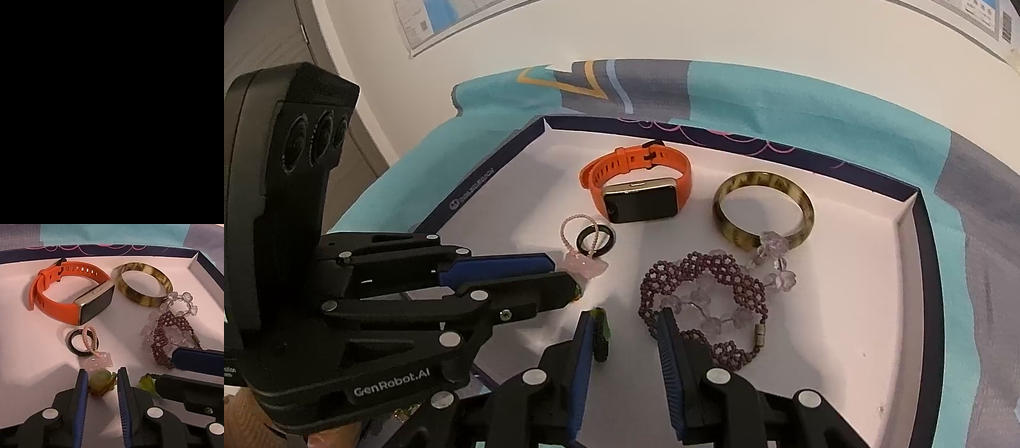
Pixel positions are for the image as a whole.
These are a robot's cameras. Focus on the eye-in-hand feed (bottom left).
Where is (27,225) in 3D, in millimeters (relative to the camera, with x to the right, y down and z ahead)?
(-107, -140, 216)

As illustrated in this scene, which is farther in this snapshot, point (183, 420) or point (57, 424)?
point (183, 420)

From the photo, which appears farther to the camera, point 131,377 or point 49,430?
point 131,377

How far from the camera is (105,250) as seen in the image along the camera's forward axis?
0.194 metres

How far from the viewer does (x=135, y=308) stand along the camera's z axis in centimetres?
18.6

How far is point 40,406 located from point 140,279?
0.164 metres

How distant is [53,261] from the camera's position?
17.8 centimetres

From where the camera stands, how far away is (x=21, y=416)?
109 mm

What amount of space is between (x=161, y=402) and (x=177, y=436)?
7.2cm

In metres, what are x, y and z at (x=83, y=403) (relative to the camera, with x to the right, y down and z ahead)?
(-0.013, 0.032, 0.091)

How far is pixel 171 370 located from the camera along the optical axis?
0.514ft

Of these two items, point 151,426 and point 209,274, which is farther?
point 209,274

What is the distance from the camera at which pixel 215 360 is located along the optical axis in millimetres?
127

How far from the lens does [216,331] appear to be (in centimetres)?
19.9

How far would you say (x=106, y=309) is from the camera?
6.96 inches

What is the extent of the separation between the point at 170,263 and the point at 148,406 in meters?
0.204

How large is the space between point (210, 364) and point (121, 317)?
3.31 inches

